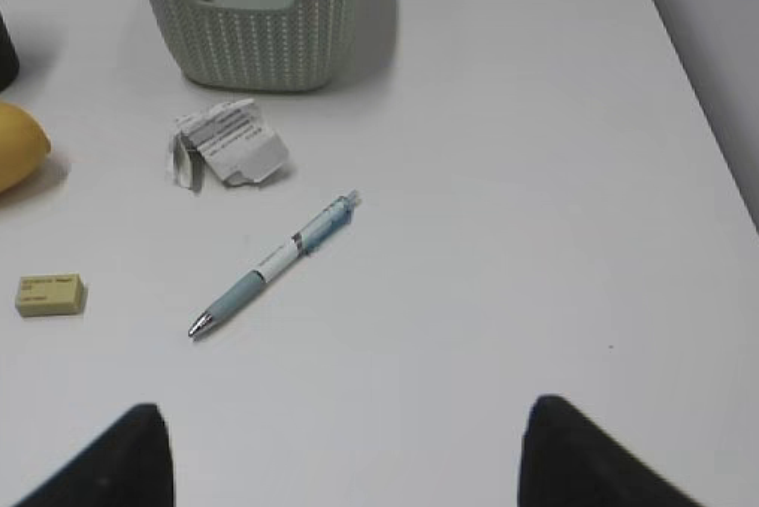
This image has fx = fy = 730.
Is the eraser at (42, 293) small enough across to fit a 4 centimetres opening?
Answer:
Yep
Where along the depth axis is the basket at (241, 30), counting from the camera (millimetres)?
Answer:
Approximately 482 millimetres
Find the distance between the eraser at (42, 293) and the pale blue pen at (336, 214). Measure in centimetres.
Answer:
Approximately 17.4 centimetres
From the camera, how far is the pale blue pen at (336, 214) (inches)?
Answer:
Approximately 17.8 inches
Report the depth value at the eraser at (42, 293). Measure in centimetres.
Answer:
Approximately 40.4 centimetres
